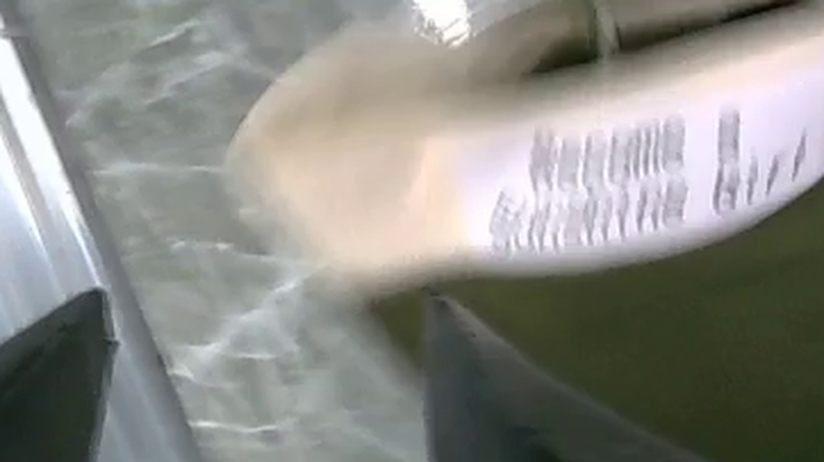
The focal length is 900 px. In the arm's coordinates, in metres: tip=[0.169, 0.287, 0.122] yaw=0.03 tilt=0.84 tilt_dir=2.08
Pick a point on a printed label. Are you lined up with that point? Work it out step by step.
Printed label: pixel (663, 180)
Where the gripper would land if lowered straight down: (354, 271)
Error right in the image ~ 0.058 m
Error up in the image ~ 0.021 m
Image right, in the arm's axes = (cos(yaw), sin(yaw)) = (cos(0.03), sin(0.03)) = (1.000, 0.030)
Image up, in the arm's axes = (-sin(yaw), cos(yaw)) = (-0.030, 1.000)
Move = error right * image right + error up * image up = 0.058 * (1.000, 0.030) + 0.021 * (-0.030, 1.000) = (0.057, 0.023) m
Target = tip + move = (0.169, 0.287) + (0.057, 0.023) = (0.226, 0.310) m
Distance to move = sqrt(0.057**2 + 0.023**2) = 0.061 m
Lined up (within 0.02 m)? 0.061 >= 0.02, so no
